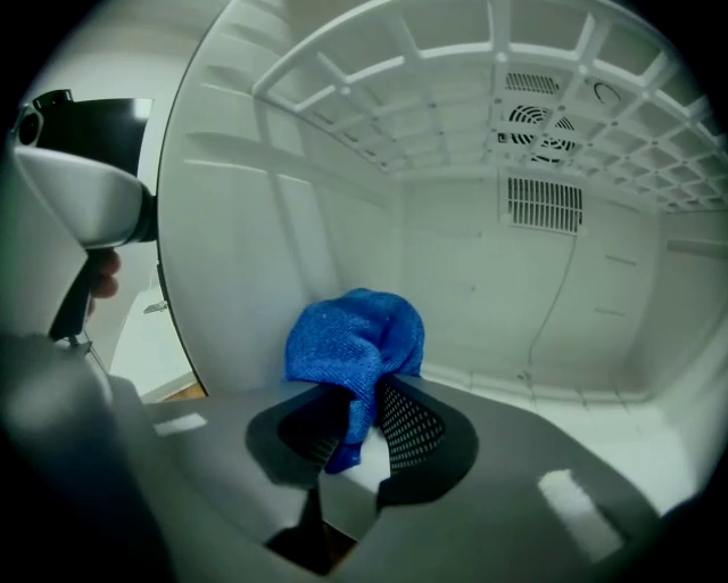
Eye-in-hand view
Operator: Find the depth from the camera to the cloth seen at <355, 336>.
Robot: 9.4 cm
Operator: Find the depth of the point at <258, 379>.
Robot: 8.3 cm
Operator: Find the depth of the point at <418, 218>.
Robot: 18.8 cm
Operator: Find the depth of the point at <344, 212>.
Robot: 12.5 cm
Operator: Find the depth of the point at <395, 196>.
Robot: 19.1 cm
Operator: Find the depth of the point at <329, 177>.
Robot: 10.5 cm
